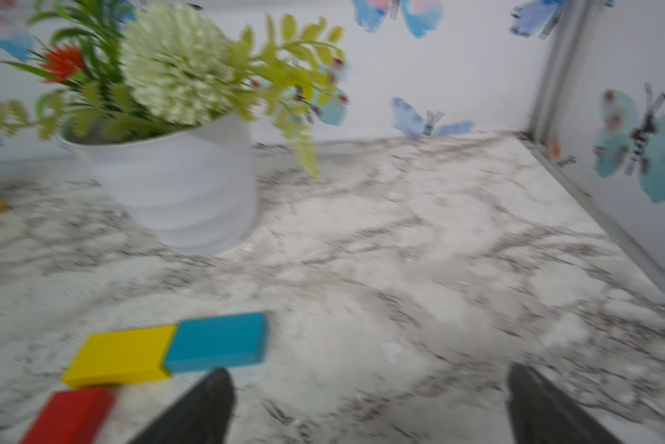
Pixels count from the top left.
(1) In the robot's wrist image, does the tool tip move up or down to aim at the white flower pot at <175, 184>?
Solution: up
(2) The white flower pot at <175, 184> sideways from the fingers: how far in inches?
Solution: 5.5 to the left
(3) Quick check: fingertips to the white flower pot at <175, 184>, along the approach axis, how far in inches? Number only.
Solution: 5.3
